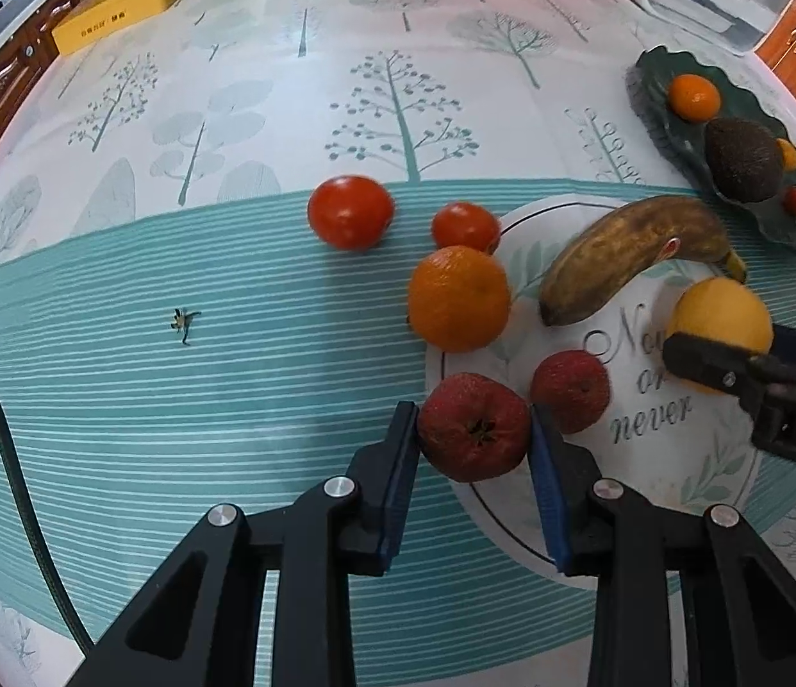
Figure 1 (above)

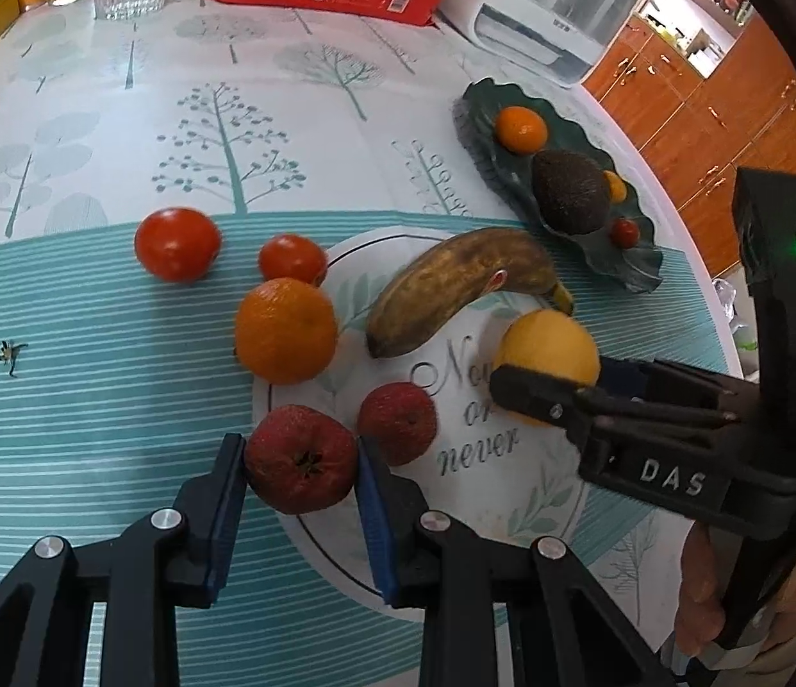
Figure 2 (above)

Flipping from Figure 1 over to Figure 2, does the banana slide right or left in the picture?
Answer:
left
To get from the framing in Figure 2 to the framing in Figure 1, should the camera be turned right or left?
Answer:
left
